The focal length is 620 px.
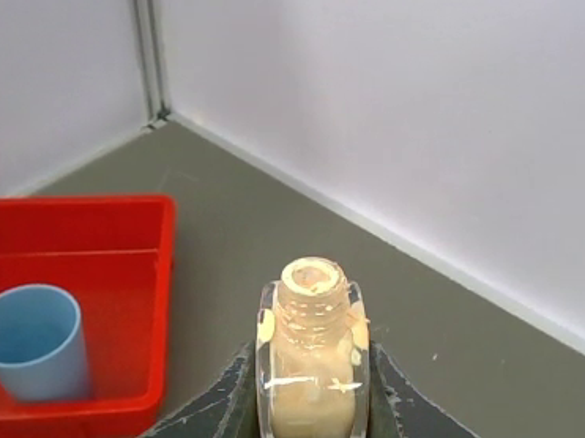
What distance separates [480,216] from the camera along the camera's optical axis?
2.423 feet

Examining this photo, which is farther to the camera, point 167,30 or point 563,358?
point 167,30

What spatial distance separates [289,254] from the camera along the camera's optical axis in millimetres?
794

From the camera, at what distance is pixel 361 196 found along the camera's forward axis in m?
0.854

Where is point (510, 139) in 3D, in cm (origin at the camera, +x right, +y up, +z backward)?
(23.7, 8.6, -66.6)

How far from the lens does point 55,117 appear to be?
93.7cm

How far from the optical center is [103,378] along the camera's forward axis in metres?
0.638

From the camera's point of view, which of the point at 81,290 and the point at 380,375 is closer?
the point at 380,375

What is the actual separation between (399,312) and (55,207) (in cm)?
41.9

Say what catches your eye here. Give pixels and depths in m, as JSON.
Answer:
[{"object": "uncapped polish bottle", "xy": [312, 416], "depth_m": 0.107}]

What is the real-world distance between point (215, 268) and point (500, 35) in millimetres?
418

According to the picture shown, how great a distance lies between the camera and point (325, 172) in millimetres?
880

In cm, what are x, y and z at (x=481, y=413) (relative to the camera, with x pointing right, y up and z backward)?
(19.9, -20.4, -62.3)

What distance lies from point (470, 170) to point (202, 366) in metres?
0.377

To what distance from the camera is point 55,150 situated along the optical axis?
0.962m

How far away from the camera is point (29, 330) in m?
0.572

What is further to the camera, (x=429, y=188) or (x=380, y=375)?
(x=429, y=188)
